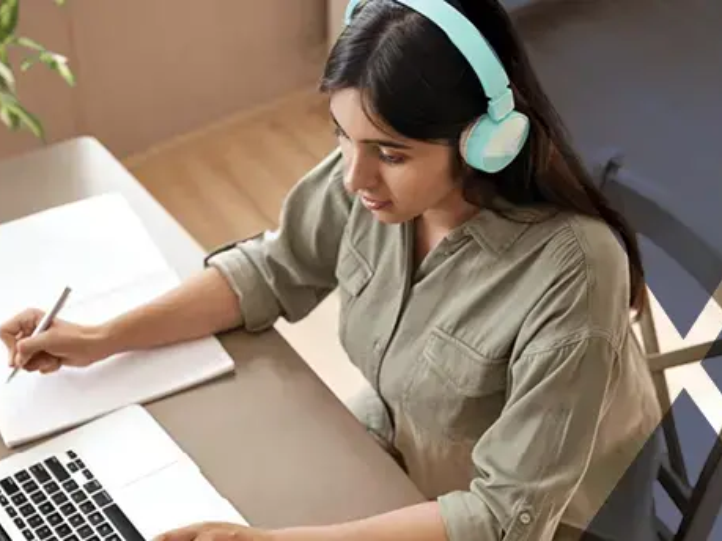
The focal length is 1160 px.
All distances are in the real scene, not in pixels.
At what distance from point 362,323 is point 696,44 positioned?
98 cm

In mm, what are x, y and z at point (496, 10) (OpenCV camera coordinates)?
(117, -225, 1010)

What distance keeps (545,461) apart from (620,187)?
0.36m

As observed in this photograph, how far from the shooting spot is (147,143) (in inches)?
102

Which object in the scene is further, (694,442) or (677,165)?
(677,165)

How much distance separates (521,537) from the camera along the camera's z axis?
105 cm

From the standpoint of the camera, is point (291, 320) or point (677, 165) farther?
point (677, 165)

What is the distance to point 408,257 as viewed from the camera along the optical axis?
1.18m

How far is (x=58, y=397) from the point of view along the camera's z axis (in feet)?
3.89

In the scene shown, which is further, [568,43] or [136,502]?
[568,43]

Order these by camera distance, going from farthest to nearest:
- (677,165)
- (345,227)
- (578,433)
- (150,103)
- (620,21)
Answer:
(150,103) > (620,21) > (677,165) > (345,227) > (578,433)

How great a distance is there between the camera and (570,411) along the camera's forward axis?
3.37 ft

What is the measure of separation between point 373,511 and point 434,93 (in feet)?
1.28

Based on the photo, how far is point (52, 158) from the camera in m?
1.50

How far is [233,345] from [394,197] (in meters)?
0.30

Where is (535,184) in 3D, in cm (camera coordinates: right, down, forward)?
(16, -8, 110)

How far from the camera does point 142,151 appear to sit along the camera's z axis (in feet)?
8.50

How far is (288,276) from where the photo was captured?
1.31 meters

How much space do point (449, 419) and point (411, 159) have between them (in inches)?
11.2

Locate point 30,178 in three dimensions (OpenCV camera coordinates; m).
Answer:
(-0.42, -0.12, 1.46)

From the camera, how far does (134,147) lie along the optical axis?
257cm

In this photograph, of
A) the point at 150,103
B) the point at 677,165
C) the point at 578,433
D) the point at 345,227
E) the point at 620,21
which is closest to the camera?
the point at 578,433

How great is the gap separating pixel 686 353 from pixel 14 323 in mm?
731
